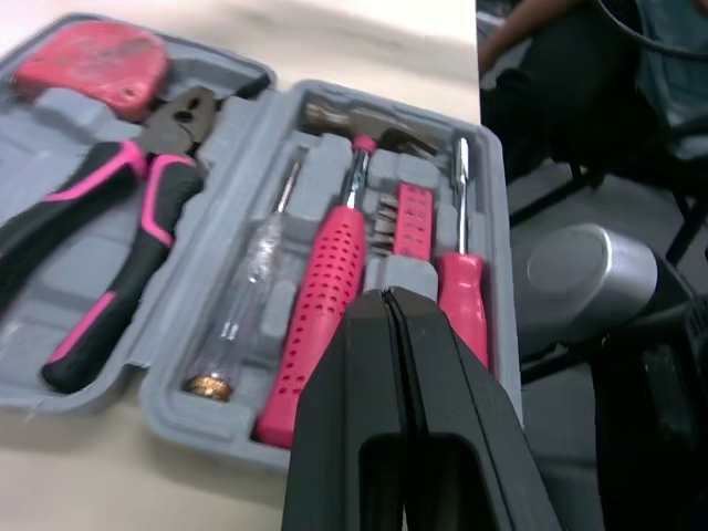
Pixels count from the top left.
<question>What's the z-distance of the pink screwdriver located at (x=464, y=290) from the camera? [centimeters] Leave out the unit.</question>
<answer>17.6</answer>
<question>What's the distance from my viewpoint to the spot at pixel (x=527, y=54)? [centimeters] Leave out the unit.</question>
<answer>85.3</answer>
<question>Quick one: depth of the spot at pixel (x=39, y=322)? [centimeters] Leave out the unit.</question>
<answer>13.3</answer>
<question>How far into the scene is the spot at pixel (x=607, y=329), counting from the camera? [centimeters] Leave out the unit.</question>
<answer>31.0</answer>
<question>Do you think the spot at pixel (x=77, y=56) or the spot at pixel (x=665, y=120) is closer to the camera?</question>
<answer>spot at pixel (x=77, y=56)</answer>
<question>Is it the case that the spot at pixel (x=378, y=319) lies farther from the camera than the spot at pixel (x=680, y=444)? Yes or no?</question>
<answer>No.</answer>
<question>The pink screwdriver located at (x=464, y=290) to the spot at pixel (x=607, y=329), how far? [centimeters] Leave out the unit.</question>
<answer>19.8</answer>
